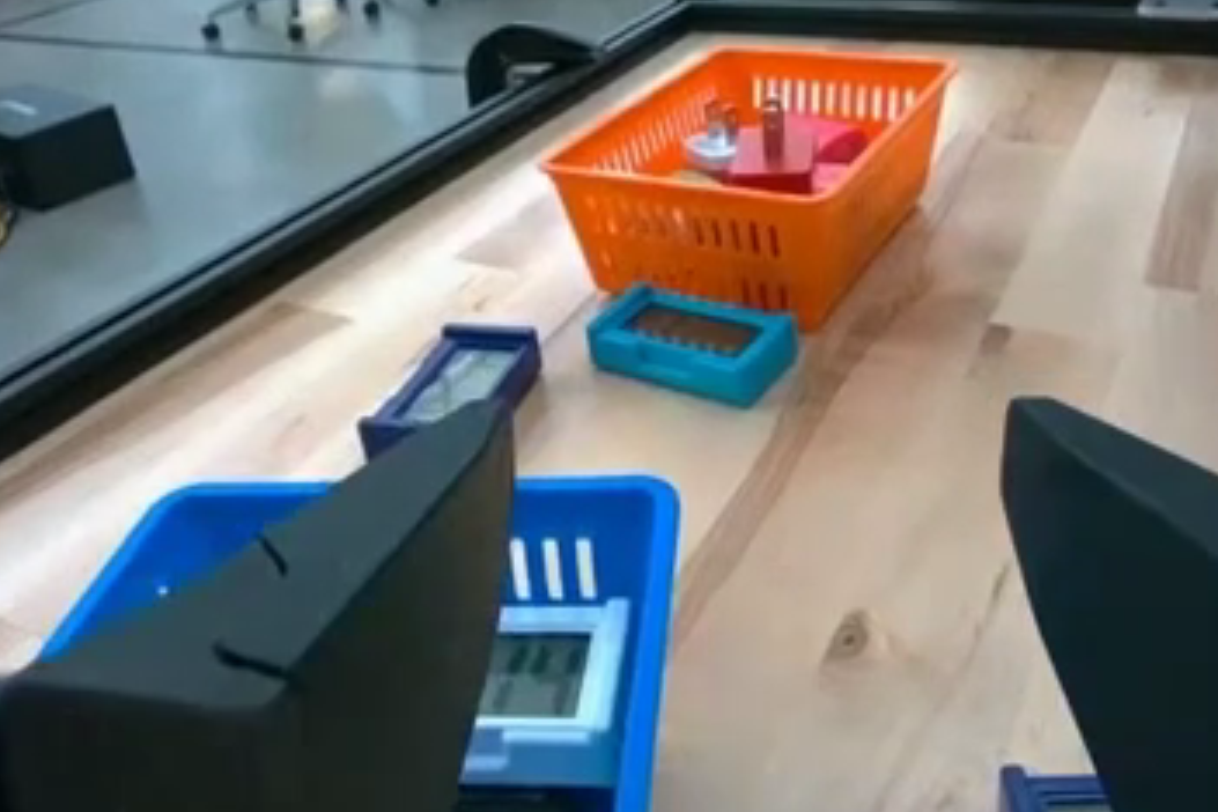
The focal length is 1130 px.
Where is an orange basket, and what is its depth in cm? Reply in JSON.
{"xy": [765, 251], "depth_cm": 37.8}
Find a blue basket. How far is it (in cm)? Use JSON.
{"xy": [619, 511], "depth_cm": 23.3}
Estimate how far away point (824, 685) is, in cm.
25.3
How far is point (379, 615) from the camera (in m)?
0.069
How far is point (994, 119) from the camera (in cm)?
56.5
